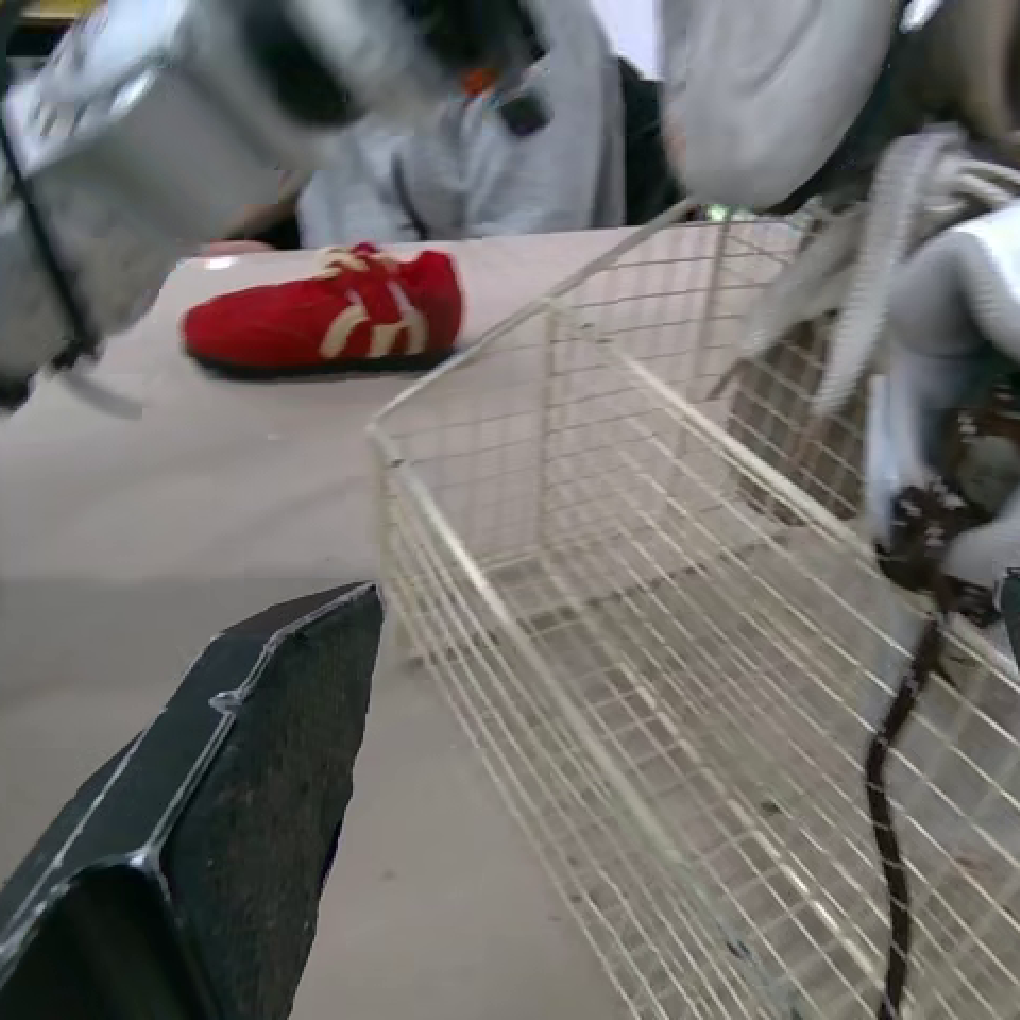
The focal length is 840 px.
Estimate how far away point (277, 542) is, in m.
0.369
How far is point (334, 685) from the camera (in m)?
0.087
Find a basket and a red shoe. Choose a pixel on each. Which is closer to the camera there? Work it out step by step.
Basket: at (664, 653), depth ≈ 34.3 cm
Red shoe: at (375, 313), depth ≈ 48.8 cm
Compare the depths: 34.3 < 48.8
Answer: basket
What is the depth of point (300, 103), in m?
0.233
